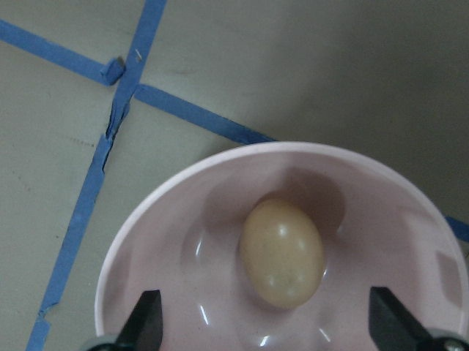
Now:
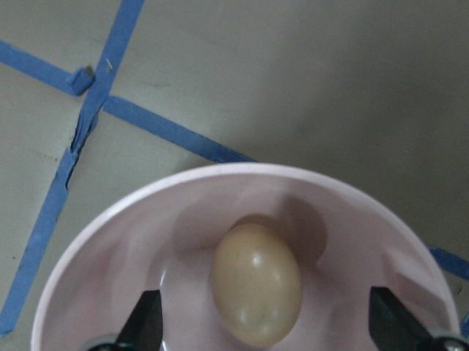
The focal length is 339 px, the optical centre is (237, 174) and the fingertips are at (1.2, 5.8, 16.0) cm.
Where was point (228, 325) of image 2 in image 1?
[258, 289]
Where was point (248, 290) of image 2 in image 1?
[276, 258]
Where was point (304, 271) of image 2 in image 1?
[325, 239]
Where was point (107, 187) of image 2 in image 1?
[140, 170]
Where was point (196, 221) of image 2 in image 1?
[224, 198]
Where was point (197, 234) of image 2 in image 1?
[226, 210]
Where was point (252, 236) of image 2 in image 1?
[277, 210]
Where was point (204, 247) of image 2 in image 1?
[232, 221]
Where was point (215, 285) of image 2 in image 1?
[245, 254]
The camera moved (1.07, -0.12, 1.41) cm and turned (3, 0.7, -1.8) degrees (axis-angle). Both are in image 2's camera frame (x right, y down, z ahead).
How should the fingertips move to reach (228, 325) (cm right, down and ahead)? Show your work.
In image 1: (258, 289)
Lens distortion: small
Corrected for the turn = (258, 289) rotated by (-3, -0.7, 1.8) degrees = (250, 310)
Disparity in x = 250 - 228 = 22 px
Pixels from centre = 250 - 237 = 13 px
Depth = (focal length * move right - pixels from centre * move ahead) / disparity = (339 * 1.07 - 13 * 1.41) / 22 = (362.73 - 18.33) / 22 = 344.4 / 22 = 15.7 cm
Right of the camera = (x - centre x) * depth / focal length = (228 - 237) * 15.7 / 339 = -0.4 cm
Down from the camera = (y - centre y) * depth / focal length = (325 - 174) * 15.7 / 339 = 7.0 cm
From the fingertips = (right, down, depth) - fingertips = (-0.4, 7.0, 15.7) - (1.2, 5.8, 16.0) = (-1.6, 1.2, -0.3) cm
Between the fingers? maybe
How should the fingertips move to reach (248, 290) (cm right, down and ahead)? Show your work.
In image 1: (276, 258)
Lens distortion: small
Corrected for the turn = (276, 258) rotated by (-3, -0.7, 1.8) degrees = (269, 278)
Disparity in x = 269 - 248 = 21 px
Pixels from centre = 269 - 237 = 32 px
Depth = (focal length * move right - pixels from centre * move ahead) / disparity = (339 * 1.07 - 32 * 1.41) / 21 = (362.73 - 45.12) / 21 = 317.61 / 21 = 15.1 cm
Right of the camera = (x - centre x) * depth / focal length = (248 - 237) * 15.1 / 339 = 0.5 cm
Down from the camera = (y - centre y) * depth / focal length = (290 - 174) * 15.1 / 339 = 5.2 cm
From the fingertips = (right, down, depth) - fingertips = (0.5, 5.2, 15.1) - (1.2, 5.8, 16.0) = (-0.7, -0.6, -0.9) cm
Between the fingers? yes
